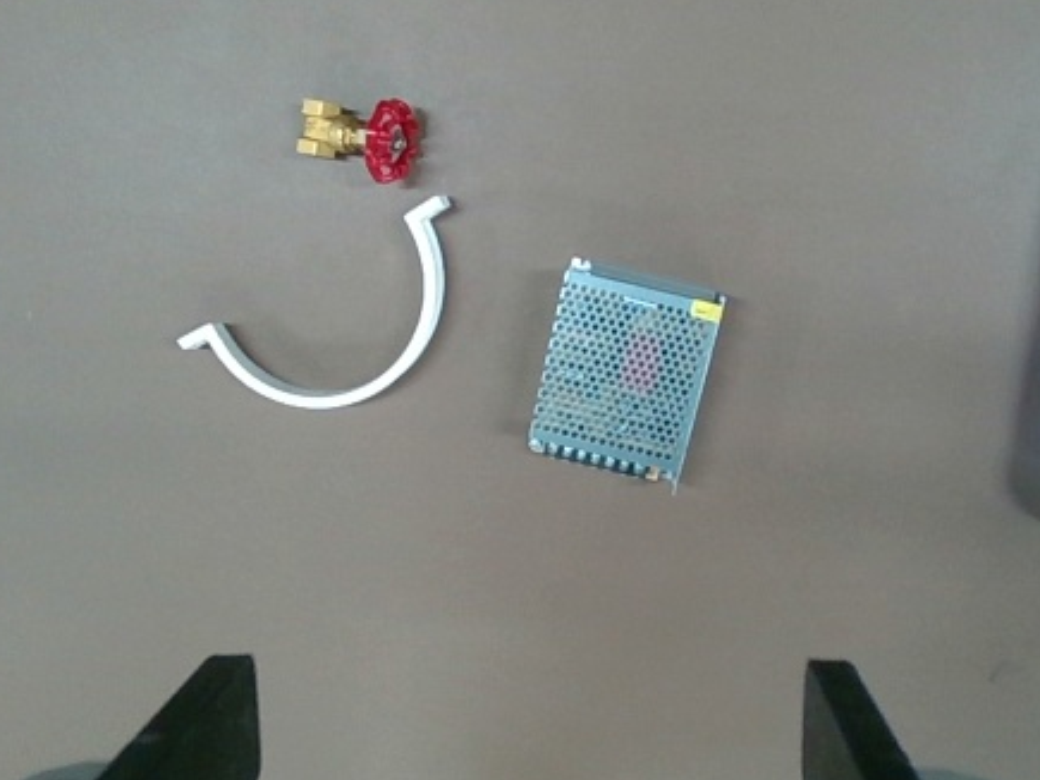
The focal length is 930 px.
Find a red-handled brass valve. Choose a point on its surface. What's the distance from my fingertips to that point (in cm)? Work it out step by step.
Where the fingertips would meet: pixel (530, 710), depth ≈ 16.4 cm
Red-handled brass valve: pixel (333, 132), depth ≈ 57.6 cm
Forward = object depth − fingertip depth = 57.6 − 16.4 = 41.2 cm
Right of the fingertips ≈ -14.8 cm
Down from the fingertips ≈ -20.3 cm
Straight-line distance = √(forward² + right² + down²) = √(41.2² + (-14.8)² + (-20.3)²) = 48.3 cm
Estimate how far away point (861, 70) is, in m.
0.578
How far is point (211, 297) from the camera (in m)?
0.619
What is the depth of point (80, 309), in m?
0.624
